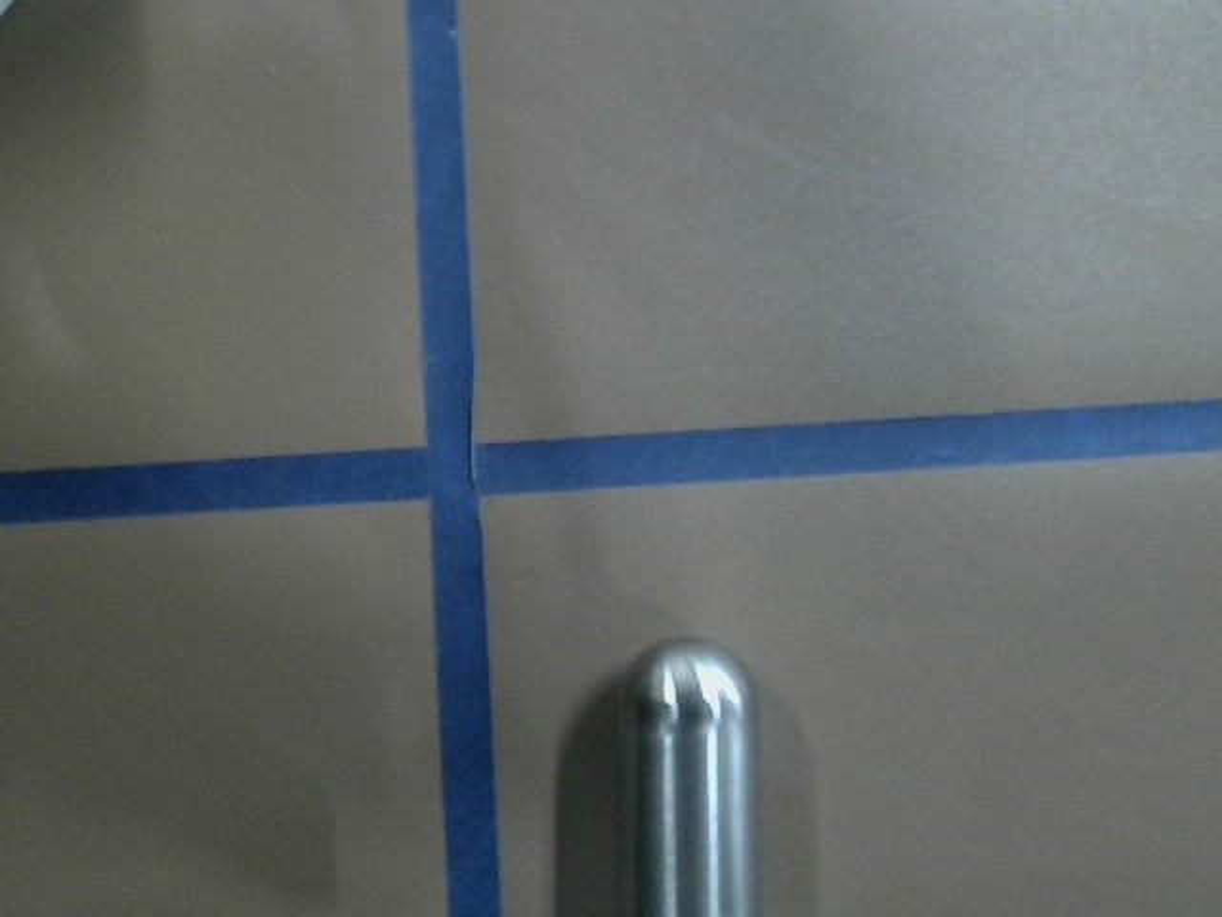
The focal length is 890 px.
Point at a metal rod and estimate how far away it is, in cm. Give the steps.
Position in the image: (690, 707)
Edges: (627, 778), (755, 778)
Span in the image = 755 - 627 = 128 px
Real span ≈ 2.2 cm
Distance from the camera = focal length * real span / span in the image = 890 * 2.2 / 128 = 15.3 cm
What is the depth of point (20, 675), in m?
0.166
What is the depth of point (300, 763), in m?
0.165
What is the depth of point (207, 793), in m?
0.165
